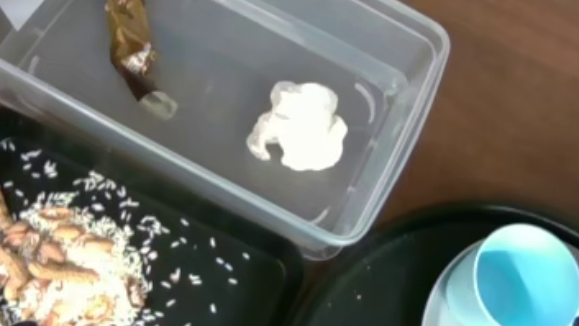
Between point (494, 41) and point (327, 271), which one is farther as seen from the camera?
point (494, 41)

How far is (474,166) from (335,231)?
15.2 centimetres

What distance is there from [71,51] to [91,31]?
0.080 feet

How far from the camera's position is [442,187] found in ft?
1.523

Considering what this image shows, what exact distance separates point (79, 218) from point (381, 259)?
0.239m

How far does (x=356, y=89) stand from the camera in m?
0.476

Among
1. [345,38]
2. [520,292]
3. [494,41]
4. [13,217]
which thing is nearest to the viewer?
[520,292]

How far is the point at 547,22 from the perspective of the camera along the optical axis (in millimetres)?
538

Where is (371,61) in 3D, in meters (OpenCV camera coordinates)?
(0.074, -0.091, 0.476)

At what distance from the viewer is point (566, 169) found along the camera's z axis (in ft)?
1.593

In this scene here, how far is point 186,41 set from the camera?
1.545 feet

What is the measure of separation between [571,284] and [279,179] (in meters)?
0.230

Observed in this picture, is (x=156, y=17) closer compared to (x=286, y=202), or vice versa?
(x=286, y=202)

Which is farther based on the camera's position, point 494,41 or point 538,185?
point 494,41

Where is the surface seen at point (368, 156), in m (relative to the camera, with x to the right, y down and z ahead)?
(0.068, -0.006, 0.456)

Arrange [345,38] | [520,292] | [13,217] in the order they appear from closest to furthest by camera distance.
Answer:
1. [520,292]
2. [13,217]
3. [345,38]

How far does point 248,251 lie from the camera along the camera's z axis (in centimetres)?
42.2

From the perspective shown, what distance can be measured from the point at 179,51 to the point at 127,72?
2.57 inches

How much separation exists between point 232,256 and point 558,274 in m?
0.239

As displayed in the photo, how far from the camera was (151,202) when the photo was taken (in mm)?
424

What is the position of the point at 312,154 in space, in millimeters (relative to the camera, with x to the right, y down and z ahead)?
(18, -6, 418)

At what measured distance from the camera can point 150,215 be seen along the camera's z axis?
16.57 inches

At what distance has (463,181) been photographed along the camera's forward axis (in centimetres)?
46.9
